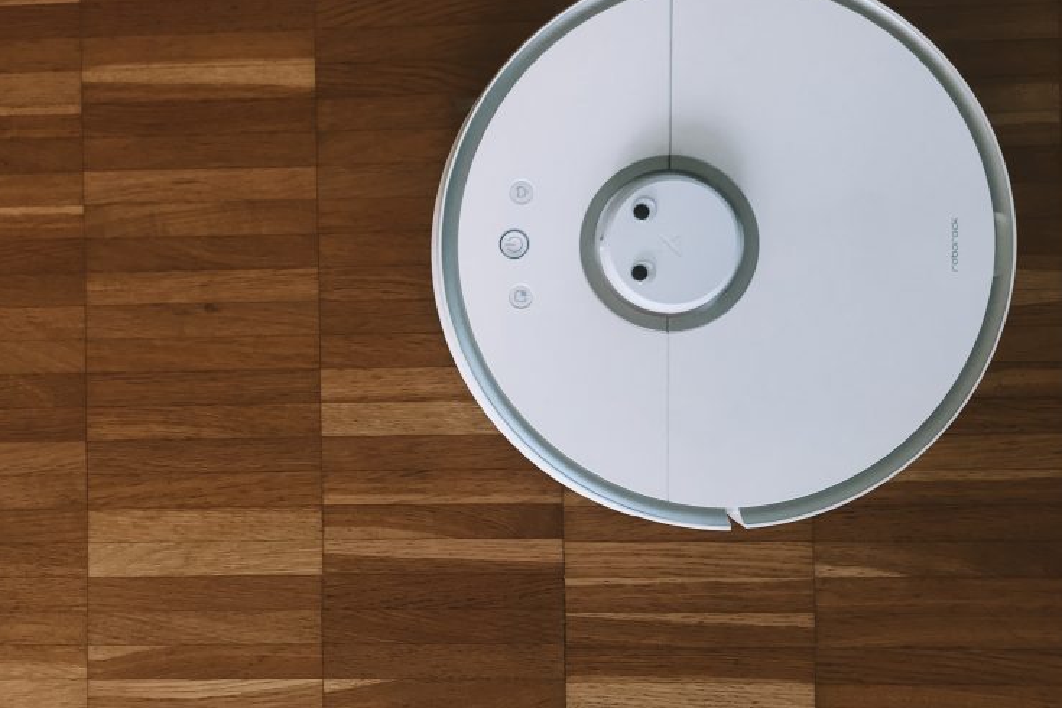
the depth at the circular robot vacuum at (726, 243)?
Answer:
It's roughly 75.9cm from the lens.
